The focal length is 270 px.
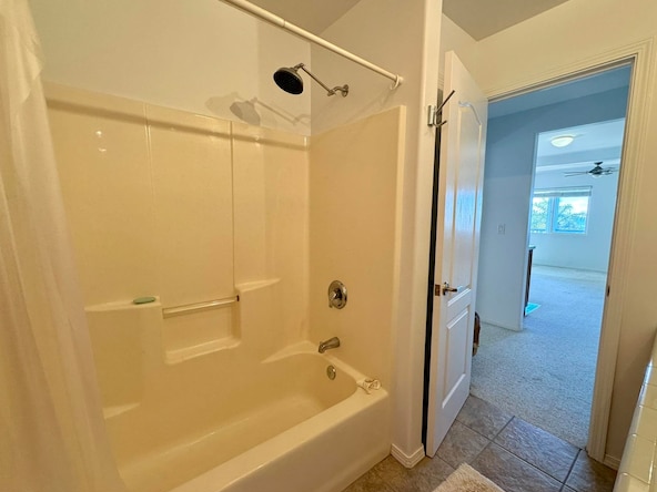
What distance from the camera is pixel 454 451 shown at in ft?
4.85

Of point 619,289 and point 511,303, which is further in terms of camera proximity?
point 511,303

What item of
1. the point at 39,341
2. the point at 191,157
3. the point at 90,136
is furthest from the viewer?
the point at 191,157

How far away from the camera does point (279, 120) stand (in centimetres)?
182

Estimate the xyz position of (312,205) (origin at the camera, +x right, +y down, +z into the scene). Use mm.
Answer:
(-108, -285, 1919)

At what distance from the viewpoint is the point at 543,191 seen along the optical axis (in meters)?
6.57

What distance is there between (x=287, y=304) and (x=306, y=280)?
22cm

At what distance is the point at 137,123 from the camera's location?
1.35 meters

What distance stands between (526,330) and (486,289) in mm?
586

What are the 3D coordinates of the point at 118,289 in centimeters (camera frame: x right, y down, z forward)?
(-103, 22, 137)

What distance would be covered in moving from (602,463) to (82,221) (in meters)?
2.85

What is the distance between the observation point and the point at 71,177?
4.04 ft

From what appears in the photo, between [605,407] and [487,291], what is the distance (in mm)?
1871

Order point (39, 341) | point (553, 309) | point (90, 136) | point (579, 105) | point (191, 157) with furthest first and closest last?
1. point (553, 309)
2. point (579, 105)
3. point (191, 157)
4. point (90, 136)
5. point (39, 341)

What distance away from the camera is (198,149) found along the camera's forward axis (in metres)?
1.51

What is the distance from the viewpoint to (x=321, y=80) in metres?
1.84

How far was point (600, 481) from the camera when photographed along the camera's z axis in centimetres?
127

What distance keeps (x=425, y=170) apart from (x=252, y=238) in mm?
1102

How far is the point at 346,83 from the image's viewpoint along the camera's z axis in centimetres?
163

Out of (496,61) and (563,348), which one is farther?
(563,348)

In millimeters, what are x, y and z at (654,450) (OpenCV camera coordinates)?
(687, 432, 541)

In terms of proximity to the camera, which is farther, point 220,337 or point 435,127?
point 220,337

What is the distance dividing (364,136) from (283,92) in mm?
732
